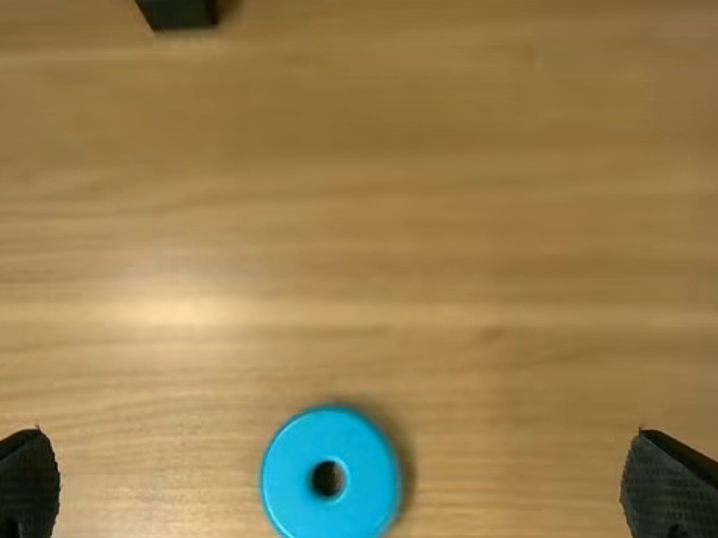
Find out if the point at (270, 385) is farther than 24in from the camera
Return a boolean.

false

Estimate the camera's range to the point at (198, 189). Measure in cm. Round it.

roughly 33cm

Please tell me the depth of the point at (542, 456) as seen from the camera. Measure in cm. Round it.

roughly 27cm

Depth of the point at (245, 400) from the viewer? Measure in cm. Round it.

roughly 29cm

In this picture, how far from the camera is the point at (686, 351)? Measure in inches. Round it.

roughly 11in

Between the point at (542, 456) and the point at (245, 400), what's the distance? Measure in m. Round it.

roughly 0.14m

